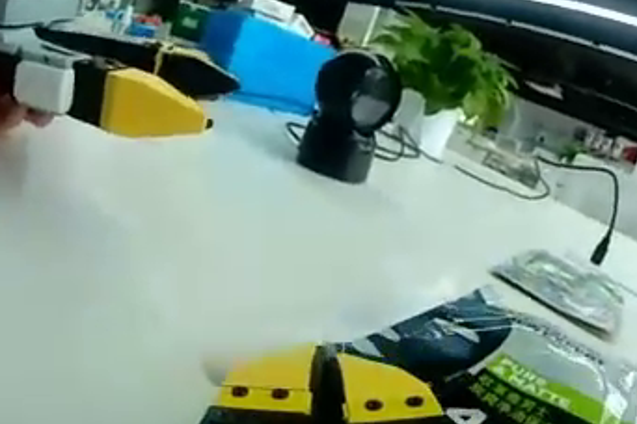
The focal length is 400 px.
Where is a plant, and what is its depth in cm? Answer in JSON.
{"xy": [444, 64], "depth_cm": 82.5}
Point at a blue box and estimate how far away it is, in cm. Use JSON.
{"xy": [274, 64], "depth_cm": 68.3}
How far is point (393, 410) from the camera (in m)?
0.07
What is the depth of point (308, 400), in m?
0.08
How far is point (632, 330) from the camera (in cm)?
24.6
